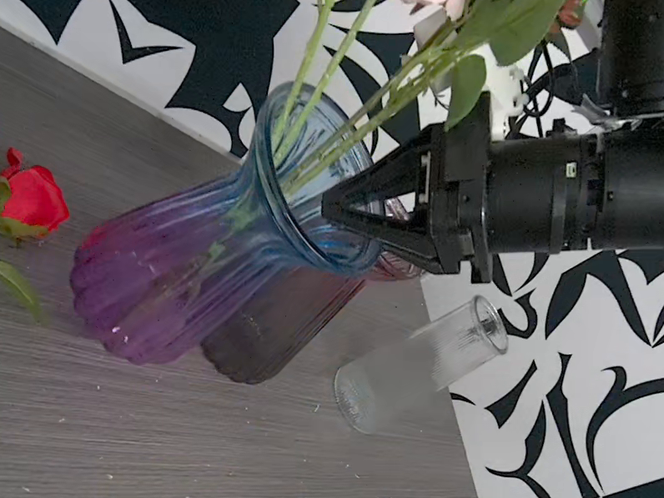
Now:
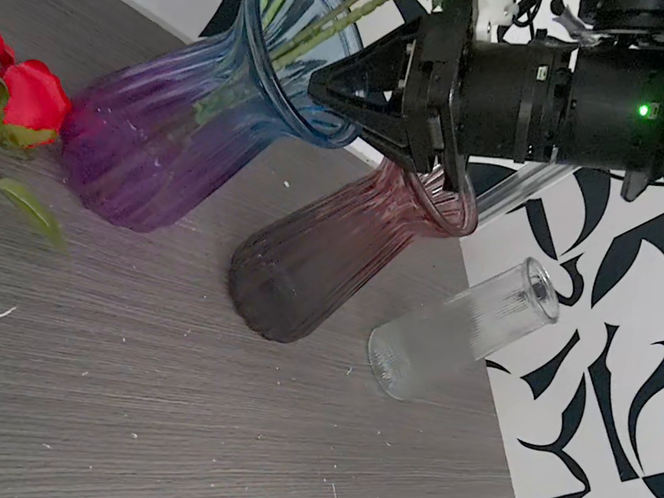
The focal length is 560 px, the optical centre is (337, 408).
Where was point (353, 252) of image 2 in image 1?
[311, 298]
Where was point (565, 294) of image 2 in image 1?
[521, 328]
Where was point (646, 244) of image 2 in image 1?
[590, 278]
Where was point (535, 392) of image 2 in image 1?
[499, 421]
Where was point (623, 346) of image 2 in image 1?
[576, 374]
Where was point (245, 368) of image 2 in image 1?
[215, 409]
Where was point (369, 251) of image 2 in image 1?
[326, 296]
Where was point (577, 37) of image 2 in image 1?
moved
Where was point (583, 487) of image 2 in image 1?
out of view
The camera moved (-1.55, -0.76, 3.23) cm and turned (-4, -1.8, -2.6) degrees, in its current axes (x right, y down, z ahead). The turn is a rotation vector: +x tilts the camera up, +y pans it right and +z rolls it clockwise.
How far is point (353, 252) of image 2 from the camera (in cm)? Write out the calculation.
Same point in image 1: (311, 298)
Lens distortion: small, but non-square pixels can throw off triangulation
Estimated depth ~ 45.9 cm
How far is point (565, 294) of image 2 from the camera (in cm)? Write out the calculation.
Same point in image 1: (521, 328)
Lens distortion: small, but non-square pixels can throw off triangulation
Estimated depth ~ 87.6 cm
